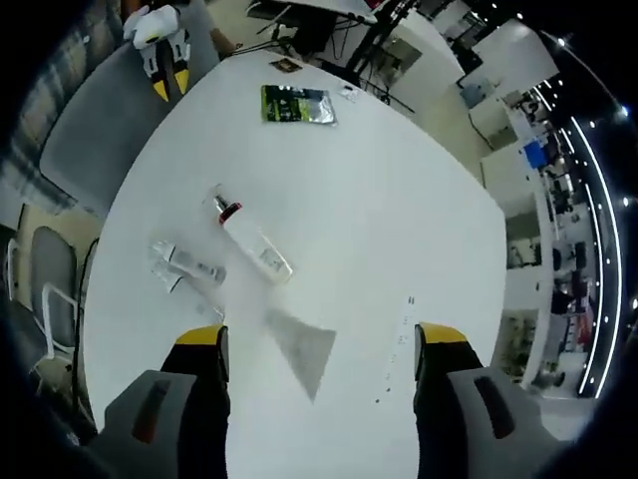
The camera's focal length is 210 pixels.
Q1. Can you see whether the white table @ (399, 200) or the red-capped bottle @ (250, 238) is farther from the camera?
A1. The white table

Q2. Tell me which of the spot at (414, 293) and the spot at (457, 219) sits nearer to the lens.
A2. The spot at (414, 293)

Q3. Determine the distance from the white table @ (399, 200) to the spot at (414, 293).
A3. 198 mm

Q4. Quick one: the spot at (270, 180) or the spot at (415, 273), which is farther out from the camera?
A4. The spot at (415, 273)

